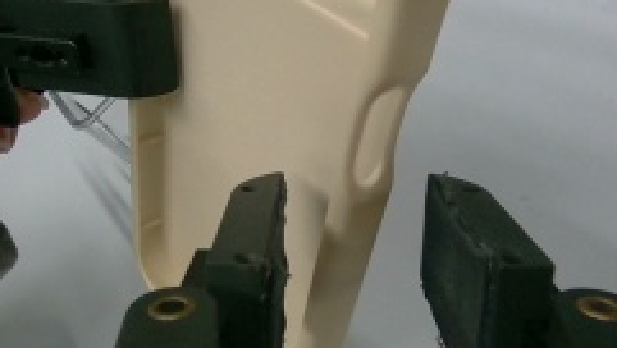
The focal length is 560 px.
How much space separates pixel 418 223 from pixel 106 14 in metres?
0.144

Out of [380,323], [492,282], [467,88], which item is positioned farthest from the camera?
[467,88]

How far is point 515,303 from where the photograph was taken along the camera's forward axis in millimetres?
70

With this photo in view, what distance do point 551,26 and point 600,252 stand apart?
0.110 meters

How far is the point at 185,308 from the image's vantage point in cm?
6.4

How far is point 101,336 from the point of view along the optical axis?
27.9cm

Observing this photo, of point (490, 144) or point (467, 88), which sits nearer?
point (490, 144)

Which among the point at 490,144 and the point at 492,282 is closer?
the point at 492,282

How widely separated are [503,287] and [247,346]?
0.109 feet

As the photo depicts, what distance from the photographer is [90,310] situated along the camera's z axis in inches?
11.59

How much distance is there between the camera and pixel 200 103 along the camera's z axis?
0.133 metres

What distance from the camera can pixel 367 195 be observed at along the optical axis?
9.6 cm

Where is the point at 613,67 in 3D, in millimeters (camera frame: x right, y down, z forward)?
(119, -41, 217)

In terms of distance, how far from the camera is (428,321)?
0.197 metres

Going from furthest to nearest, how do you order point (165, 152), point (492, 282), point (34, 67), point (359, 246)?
point (165, 152) → point (34, 67) → point (359, 246) → point (492, 282)

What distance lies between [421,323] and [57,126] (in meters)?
0.344

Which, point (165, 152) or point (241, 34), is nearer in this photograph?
point (241, 34)

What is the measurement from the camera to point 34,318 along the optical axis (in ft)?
1.034

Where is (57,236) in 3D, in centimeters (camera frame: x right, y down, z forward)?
(-15.8, 4.0, 34.8)

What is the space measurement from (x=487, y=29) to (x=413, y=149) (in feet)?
0.232

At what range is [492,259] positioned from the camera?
0.072m

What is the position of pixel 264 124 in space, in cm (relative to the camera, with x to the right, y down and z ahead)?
(-0.9, -1.0, 11.7)

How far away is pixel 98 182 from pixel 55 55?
24.8cm
